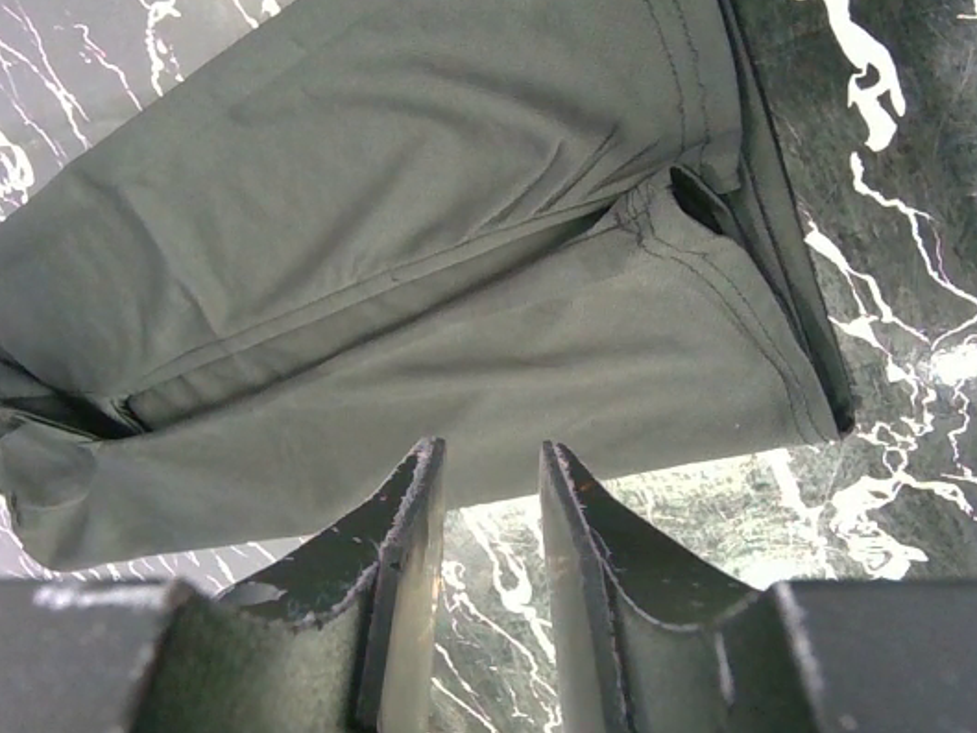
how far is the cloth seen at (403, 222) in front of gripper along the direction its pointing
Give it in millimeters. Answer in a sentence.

The approach-axis offset between the TCP and the cloth is 151 millimetres.

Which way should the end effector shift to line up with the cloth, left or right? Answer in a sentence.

To line up with the cloth, the gripper must shift left.

